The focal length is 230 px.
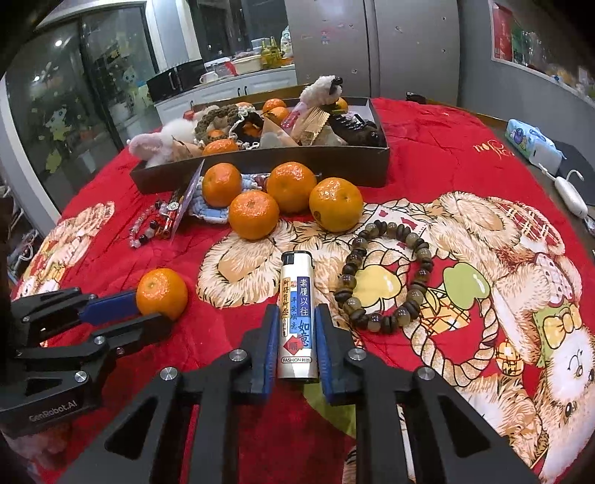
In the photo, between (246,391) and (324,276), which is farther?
(324,276)

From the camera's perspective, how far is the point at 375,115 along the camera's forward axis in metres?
0.247

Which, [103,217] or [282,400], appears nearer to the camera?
[282,400]

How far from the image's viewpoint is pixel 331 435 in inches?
3.24

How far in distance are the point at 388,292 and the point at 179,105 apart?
2118 mm

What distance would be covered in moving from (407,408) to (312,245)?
0.120 meters

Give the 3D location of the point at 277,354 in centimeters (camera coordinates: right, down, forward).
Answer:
(-0.9, 4.8, 10.1)

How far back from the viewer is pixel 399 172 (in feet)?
0.682

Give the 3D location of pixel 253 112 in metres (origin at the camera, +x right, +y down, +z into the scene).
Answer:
(-0.053, -0.170, 0.237)

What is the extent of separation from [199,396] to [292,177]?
0.498 ft

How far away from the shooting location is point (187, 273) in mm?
160

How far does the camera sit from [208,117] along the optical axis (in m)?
0.248

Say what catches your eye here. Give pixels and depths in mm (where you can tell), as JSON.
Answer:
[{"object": "dark beaded bracelet", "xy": [386, 275]}, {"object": "silver cylindrical lighter", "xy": [297, 317], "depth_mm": 114}]

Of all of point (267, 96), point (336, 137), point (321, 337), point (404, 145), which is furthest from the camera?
point (267, 96)

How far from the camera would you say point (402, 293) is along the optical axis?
0.125 meters

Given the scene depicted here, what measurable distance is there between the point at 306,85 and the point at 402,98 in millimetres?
649

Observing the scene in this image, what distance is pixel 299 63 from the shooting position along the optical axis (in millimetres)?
890

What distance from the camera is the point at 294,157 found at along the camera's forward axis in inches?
7.50
